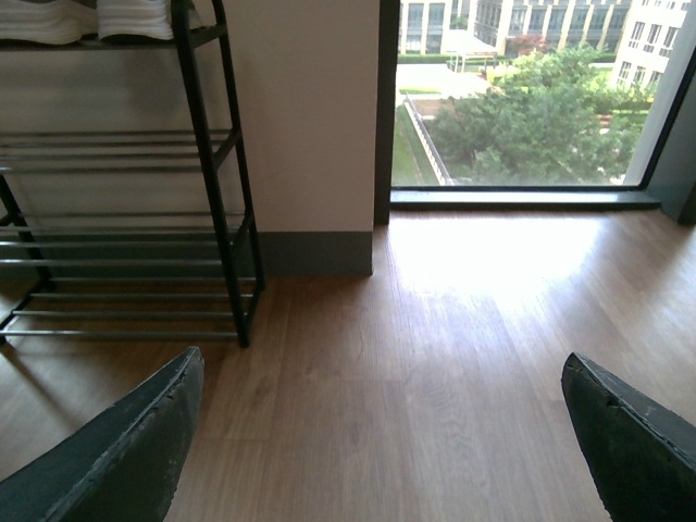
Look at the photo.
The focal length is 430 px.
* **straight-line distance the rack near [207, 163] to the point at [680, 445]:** 61.5 centimeters
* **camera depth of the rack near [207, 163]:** 60.3 centimeters
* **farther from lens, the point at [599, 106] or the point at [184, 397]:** The point at [599, 106]
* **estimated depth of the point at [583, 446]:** 9.1 centimeters
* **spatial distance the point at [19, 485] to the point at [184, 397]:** 3.0 centimeters
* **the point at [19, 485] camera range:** 6.1 centimeters
